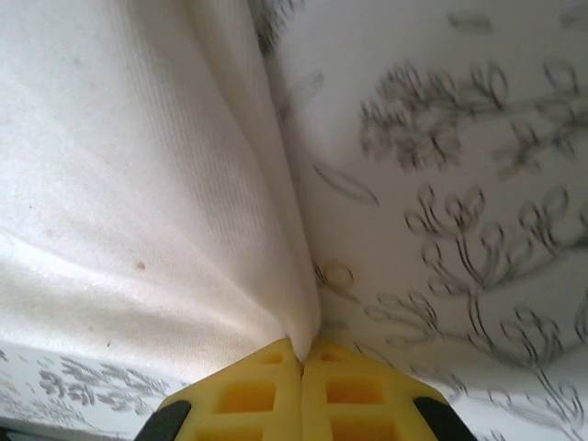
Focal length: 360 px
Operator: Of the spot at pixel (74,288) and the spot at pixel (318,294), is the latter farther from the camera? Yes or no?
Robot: no
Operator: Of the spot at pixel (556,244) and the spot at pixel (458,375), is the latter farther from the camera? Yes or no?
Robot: yes
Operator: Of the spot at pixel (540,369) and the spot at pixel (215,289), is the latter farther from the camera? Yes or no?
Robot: yes
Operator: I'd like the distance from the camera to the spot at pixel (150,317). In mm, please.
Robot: 117
